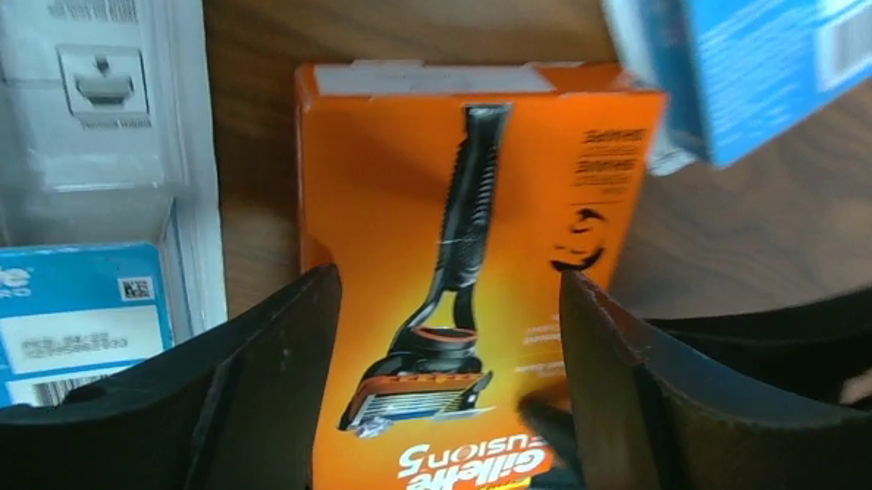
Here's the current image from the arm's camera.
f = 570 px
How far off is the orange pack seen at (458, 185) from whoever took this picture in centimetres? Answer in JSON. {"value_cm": 15.0}
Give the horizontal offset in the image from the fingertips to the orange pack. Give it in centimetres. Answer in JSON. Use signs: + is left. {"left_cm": -0.3}
